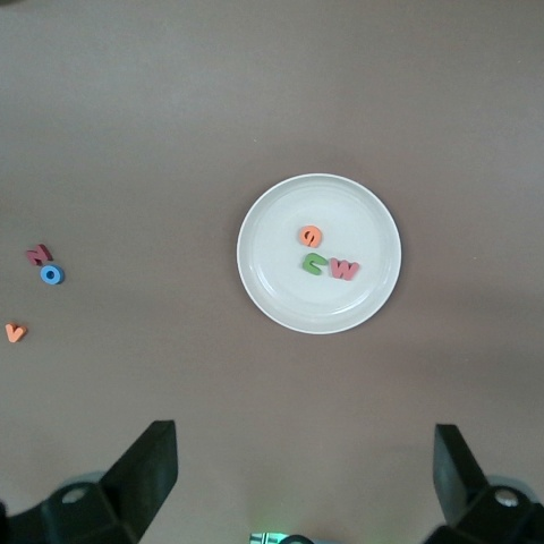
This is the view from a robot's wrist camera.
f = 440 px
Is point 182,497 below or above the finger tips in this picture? below
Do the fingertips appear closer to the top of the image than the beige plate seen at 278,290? no
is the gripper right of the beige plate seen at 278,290 yes
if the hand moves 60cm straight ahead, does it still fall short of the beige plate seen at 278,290 no
